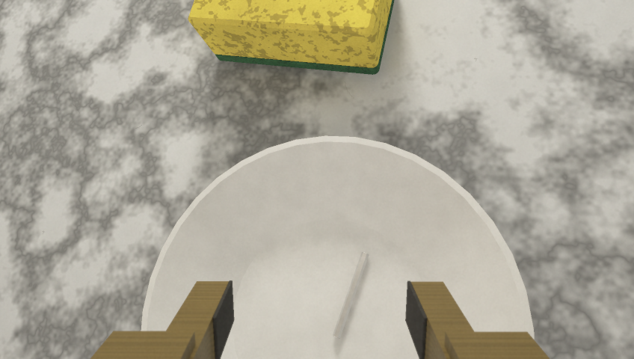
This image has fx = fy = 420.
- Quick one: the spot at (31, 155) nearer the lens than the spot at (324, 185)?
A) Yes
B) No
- B) No
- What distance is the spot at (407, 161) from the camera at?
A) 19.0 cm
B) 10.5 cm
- A) 19.0 cm
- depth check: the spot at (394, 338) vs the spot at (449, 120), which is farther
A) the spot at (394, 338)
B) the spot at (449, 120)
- B) the spot at (449, 120)
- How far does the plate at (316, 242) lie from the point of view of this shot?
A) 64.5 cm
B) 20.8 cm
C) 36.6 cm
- B) 20.8 cm
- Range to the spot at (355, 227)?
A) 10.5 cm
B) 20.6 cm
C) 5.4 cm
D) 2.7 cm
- B) 20.6 cm
